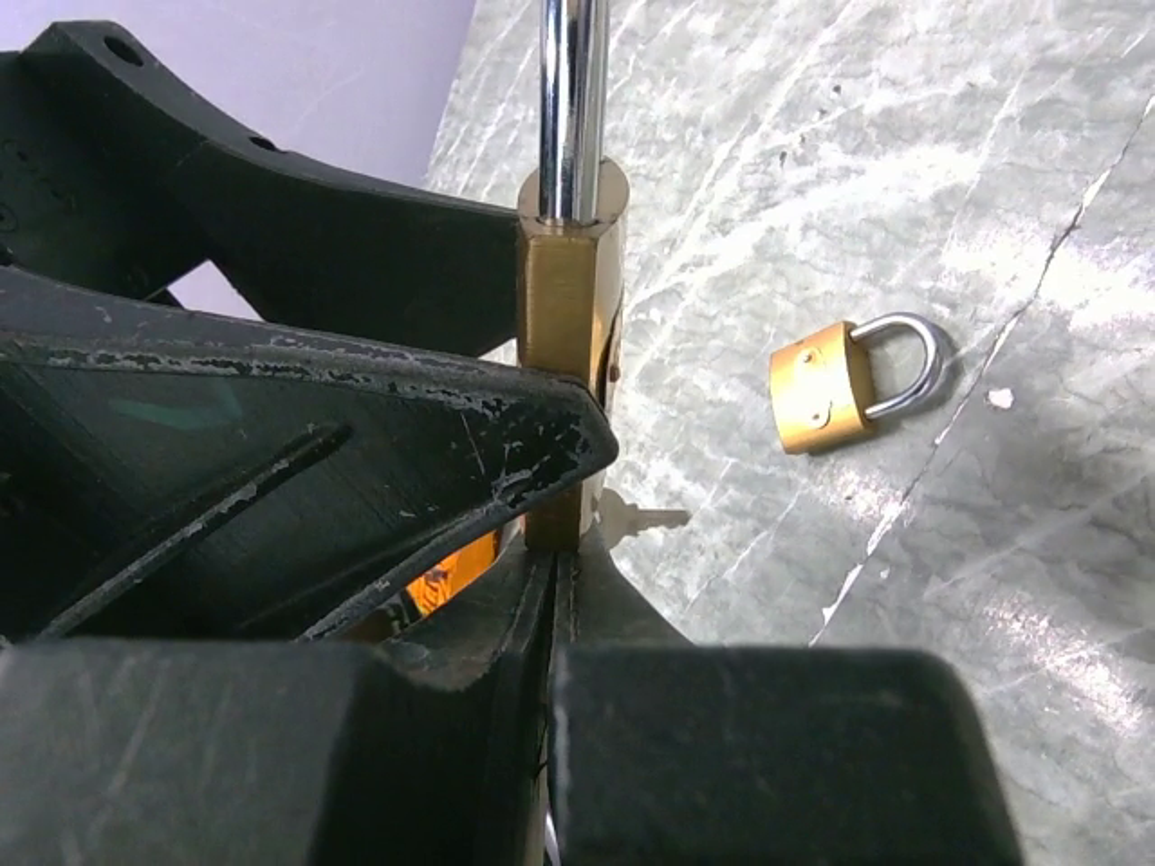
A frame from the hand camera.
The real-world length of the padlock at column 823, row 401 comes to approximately 2 in.
